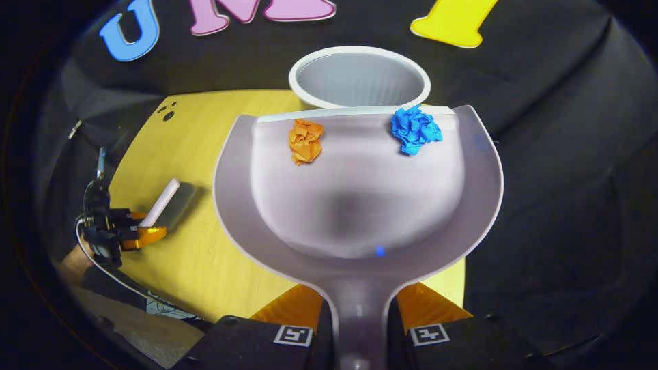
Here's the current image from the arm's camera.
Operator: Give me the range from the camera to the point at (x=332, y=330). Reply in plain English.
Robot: It's 7.7 cm away.
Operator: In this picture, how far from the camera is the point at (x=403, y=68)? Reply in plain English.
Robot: Looks like 31.7 cm.
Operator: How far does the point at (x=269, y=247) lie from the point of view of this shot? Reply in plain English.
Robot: Estimated at 13.7 cm.
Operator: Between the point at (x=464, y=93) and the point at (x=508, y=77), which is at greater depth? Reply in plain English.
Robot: The more distant is the point at (x=464, y=93).
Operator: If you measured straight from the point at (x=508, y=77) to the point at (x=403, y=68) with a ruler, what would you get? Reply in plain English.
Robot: 27.5 cm or so.
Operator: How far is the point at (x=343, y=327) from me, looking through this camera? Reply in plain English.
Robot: Roughly 8.5 cm.
